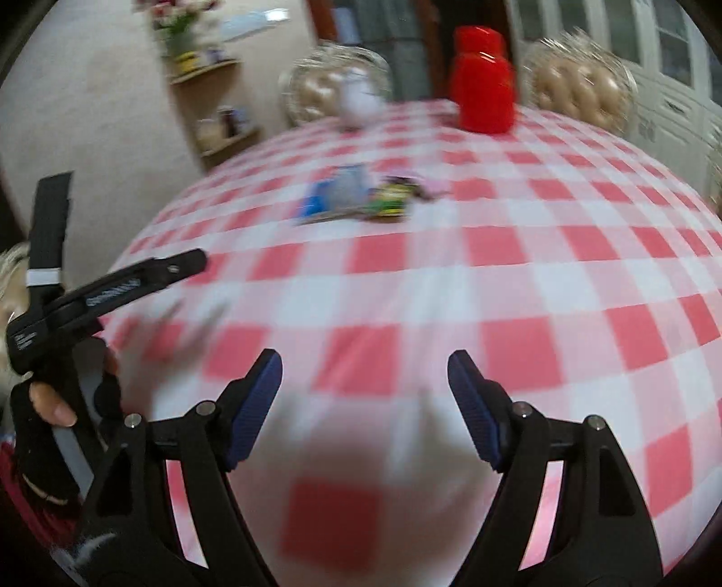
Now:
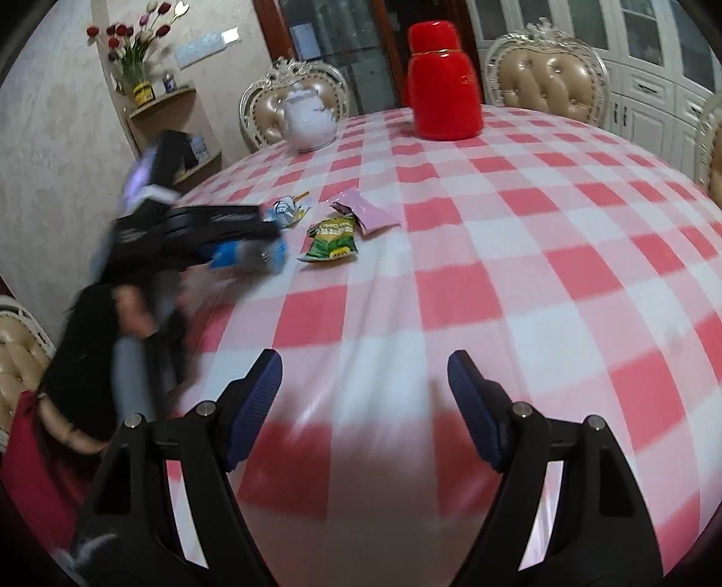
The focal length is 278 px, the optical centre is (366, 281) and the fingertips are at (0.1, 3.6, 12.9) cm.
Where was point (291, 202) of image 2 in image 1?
[346, 169]
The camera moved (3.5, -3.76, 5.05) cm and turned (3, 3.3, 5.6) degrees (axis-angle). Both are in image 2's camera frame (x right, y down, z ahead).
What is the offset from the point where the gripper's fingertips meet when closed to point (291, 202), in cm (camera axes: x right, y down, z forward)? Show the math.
Same point in image 1: (346, 169)
Lens distortion: too large to triangulate
Estimated depth ~ 31.7 cm
Right of the camera ~ -9.0 cm
Down from the camera ~ -9.6 cm
Offset = (right, down, depth) - fingertips = (-9.0, -9.6, 31.7) - (0.1, 3.6, 12.9) = (-9.1, -13.2, 18.8) cm
Between the fingers? no
